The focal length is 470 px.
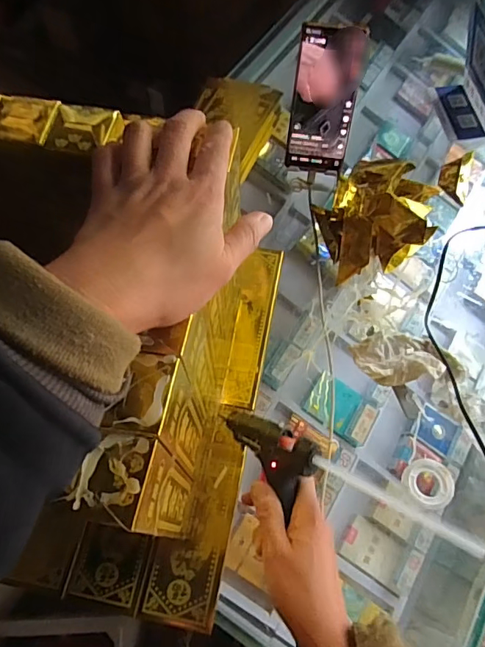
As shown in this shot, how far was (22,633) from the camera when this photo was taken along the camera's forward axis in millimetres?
972

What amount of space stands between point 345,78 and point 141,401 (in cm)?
48.5

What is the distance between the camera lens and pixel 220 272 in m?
0.249

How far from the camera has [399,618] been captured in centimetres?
58.8

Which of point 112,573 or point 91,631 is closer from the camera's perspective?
point 112,573

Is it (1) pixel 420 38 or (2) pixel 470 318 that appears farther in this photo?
(1) pixel 420 38

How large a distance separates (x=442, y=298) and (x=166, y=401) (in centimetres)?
63.3

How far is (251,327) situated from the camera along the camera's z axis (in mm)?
518

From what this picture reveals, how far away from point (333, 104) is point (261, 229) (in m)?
0.362

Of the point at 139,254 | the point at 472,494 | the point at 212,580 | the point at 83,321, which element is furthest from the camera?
the point at 472,494

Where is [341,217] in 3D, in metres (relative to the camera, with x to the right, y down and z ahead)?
(0.120, -0.128, 0.569)

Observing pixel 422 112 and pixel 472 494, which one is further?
pixel 422 112

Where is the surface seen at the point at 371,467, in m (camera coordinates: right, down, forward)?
(0.177, 0.198, 0.639)

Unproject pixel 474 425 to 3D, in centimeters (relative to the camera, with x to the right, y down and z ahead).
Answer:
(24.2, 10.6, 48.7)

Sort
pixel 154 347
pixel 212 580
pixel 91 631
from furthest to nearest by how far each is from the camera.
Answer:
pixel 91 631 → pixel 212 580 → pixel 154 347

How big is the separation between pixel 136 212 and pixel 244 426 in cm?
24.5

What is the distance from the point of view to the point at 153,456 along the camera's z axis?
224mm

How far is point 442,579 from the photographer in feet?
1.914

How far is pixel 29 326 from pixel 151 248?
74 mm

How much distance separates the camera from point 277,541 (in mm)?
362

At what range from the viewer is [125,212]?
0.246m

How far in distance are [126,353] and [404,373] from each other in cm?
36.7

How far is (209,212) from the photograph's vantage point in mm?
253
